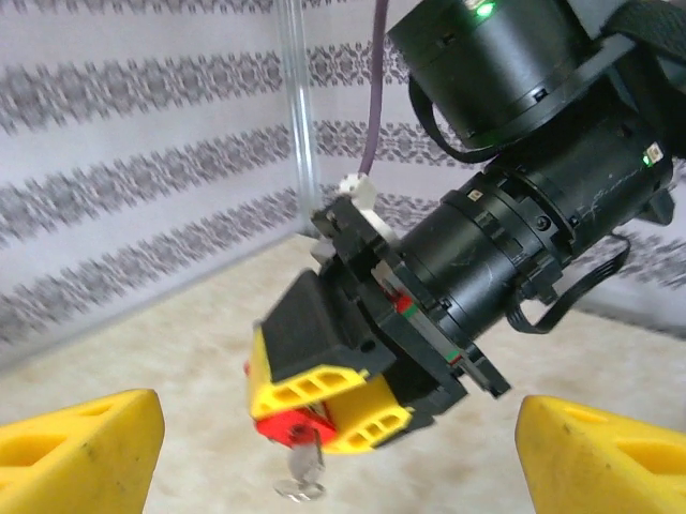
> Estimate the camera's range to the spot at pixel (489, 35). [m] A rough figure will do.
0.14 m
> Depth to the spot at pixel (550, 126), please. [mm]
168 mm
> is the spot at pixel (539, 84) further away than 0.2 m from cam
No
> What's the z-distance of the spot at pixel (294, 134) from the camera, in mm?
876 mm
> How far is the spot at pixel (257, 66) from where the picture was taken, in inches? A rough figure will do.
31 in
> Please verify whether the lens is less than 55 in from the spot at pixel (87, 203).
Yes
